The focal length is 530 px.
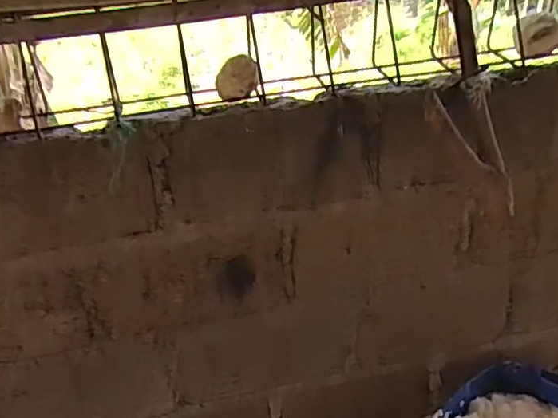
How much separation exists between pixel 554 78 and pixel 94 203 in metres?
0.702

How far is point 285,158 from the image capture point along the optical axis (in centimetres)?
76.1

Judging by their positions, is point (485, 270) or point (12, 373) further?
point (485, 270)

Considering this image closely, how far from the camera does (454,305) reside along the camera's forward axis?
0.952 meters

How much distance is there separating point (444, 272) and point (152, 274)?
0.497 m

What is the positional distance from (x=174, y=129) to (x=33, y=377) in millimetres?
461

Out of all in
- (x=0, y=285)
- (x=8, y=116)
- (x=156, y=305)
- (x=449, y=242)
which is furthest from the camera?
(x=449, y=242)

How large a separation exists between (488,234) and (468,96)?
0.268 m

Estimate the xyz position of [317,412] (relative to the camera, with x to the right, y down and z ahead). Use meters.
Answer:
(0.072, 0.386, 0.997)

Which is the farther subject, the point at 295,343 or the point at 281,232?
the point at 295,343

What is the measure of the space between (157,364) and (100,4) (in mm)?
559

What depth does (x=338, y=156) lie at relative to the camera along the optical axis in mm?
781

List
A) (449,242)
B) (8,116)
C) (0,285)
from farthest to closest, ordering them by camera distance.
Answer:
(449,242) → (0,285) → (8,116)

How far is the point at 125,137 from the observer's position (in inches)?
27.03

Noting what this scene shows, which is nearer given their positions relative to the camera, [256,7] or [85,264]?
[256,7]

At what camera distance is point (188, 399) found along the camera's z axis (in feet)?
3.005

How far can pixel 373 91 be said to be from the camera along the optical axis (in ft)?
2.469

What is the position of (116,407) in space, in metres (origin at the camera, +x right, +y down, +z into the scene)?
(-0.277, 0.337, 0.884)

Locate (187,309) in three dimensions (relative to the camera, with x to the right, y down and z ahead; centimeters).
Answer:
(-14.7, 16.3, 84.3)

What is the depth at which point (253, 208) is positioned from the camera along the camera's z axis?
785 millimetres

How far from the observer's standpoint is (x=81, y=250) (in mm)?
751

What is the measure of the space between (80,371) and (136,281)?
18.1cm

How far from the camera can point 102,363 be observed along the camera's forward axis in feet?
2.742
